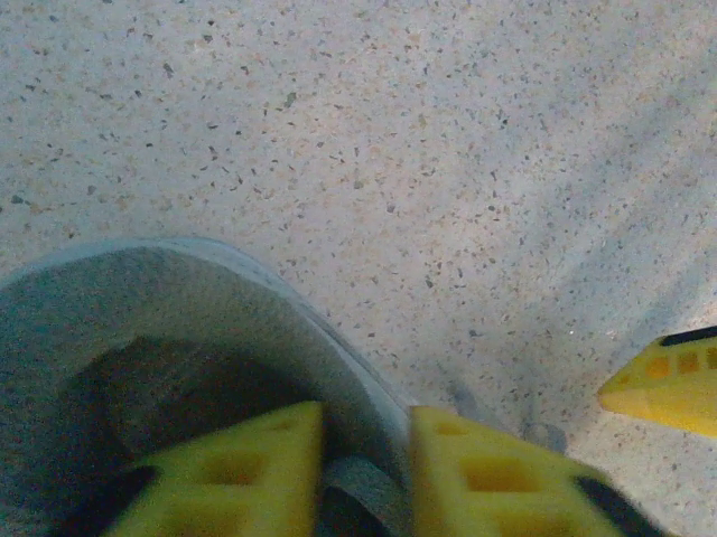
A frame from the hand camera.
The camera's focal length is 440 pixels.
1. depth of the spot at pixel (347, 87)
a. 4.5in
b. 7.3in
b
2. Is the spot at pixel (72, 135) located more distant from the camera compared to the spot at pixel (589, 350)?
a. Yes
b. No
b
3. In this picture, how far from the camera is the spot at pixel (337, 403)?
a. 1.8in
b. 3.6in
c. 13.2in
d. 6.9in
b
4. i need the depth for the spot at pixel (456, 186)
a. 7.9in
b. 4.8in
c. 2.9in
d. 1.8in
a
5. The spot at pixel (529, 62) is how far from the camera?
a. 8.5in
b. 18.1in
a
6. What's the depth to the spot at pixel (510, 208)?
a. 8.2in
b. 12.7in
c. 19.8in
a
